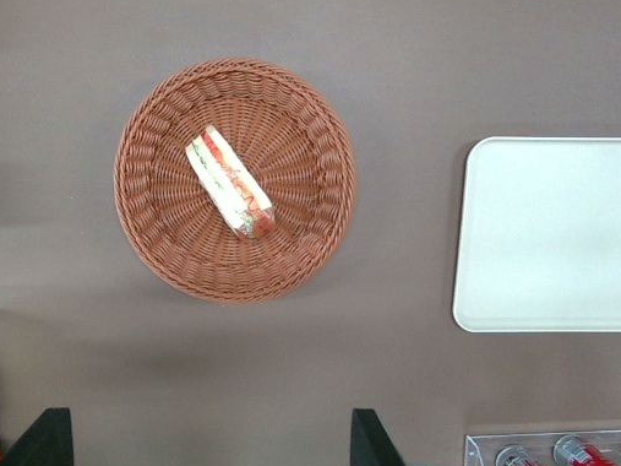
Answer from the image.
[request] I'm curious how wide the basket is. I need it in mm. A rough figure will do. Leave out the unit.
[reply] 289
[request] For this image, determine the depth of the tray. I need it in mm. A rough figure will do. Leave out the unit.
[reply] 645
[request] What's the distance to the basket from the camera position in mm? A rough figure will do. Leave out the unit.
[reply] 615
